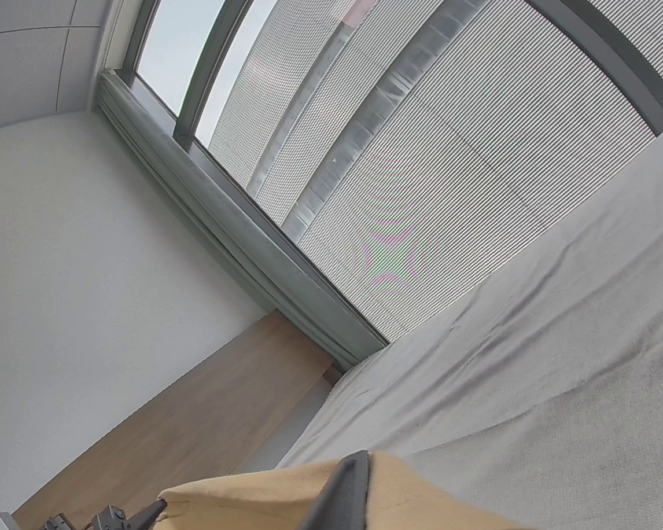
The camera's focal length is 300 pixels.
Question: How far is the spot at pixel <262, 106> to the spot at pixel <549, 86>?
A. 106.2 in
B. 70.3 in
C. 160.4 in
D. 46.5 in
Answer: D

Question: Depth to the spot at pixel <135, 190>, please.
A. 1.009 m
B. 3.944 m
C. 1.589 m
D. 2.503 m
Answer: C

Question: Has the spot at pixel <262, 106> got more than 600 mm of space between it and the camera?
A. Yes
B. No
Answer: A

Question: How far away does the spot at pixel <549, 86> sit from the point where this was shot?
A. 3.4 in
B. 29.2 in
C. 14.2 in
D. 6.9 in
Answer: B

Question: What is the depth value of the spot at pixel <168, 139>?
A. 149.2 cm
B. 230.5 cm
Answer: A

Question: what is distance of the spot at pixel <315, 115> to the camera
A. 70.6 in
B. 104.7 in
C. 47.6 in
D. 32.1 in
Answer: C

